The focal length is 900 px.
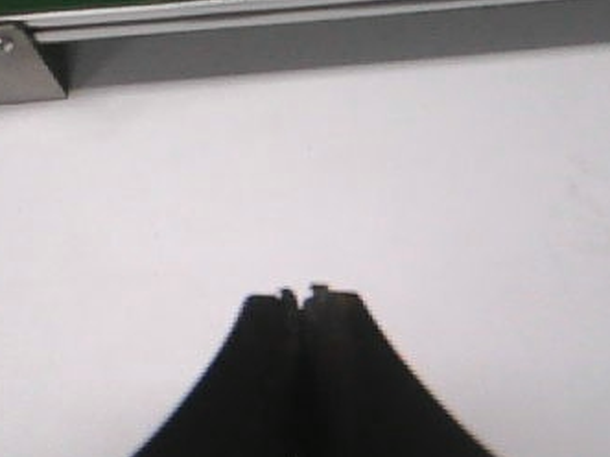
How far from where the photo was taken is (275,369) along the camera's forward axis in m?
0.10

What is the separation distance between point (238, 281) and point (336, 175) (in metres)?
0.05

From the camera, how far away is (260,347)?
10.6 centimetres

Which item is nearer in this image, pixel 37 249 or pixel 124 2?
pixel 124 2

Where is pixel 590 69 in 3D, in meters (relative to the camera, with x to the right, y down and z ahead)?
(0.109, -0.061, 0.341)

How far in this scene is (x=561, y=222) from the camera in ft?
1.08

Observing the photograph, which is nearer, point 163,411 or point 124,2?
point 124,2

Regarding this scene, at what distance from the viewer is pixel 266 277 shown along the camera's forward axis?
321 mm

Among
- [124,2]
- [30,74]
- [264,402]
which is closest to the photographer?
[264,402]

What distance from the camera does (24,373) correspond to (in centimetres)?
31.1

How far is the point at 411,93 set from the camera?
336mm

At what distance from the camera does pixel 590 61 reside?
13.44 inches

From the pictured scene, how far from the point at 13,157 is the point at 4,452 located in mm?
100

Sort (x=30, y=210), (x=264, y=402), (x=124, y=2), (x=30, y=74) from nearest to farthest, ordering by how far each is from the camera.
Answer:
(x=264, y=402) → (x=124, y=2) → (x=30, y=74) → (x=30, y=210)

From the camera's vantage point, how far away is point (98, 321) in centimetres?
31.5

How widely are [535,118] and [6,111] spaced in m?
0.20

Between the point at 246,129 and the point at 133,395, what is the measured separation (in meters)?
0.10

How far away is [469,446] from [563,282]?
0.26 m

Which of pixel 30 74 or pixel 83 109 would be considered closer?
pixel 30 74

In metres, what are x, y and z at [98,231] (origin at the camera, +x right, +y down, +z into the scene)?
(-0.073, 0.001, 0.321)

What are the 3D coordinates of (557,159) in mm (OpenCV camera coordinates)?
(93, -26, 334)

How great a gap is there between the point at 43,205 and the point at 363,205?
114 millimetres

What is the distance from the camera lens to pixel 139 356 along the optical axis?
1.030 feet
